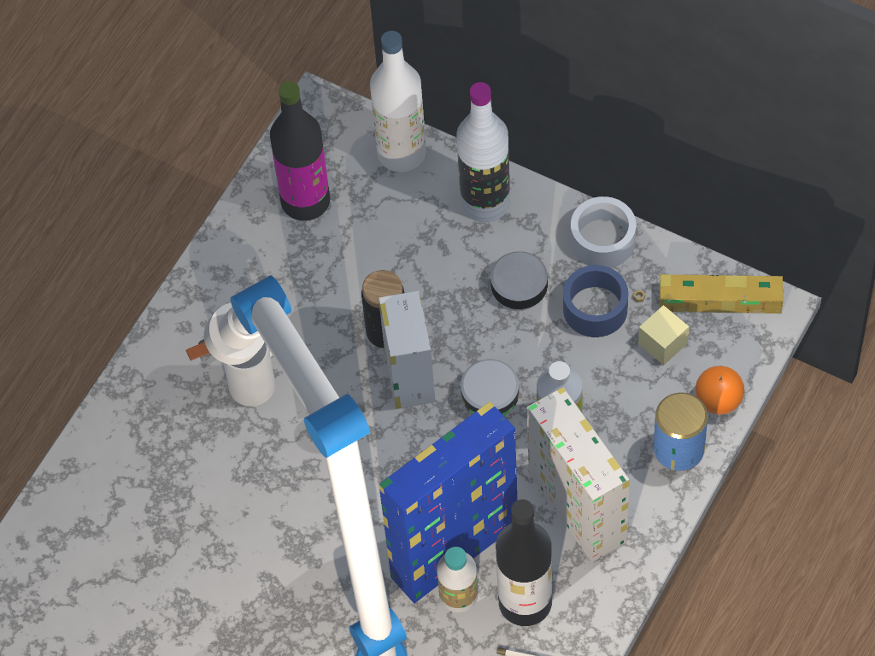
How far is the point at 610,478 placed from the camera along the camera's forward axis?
12.844 feet

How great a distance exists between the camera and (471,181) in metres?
4.270

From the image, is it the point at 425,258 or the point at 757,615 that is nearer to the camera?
the point at 425,258

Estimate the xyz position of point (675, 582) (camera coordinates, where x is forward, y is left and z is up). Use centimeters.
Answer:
(473.9, -39.3, -42.0)

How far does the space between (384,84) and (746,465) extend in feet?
3.400

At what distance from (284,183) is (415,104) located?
0.750 feet

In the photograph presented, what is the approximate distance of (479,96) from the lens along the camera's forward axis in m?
4.114

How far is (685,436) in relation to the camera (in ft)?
13.293

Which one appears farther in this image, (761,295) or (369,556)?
(761,295)

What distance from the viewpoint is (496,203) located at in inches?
170.25

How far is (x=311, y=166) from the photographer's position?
13.958 feet

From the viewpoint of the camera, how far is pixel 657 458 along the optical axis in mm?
4147

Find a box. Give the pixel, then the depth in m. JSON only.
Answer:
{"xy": [407, 349], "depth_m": 4.076}

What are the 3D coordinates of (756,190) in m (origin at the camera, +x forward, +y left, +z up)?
(4.552, -0.506, 0.217)

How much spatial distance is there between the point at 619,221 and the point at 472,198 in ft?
0.743

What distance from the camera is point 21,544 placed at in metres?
4.129

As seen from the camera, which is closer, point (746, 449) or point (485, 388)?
point (485, 388)

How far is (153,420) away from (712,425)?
32.22 inches
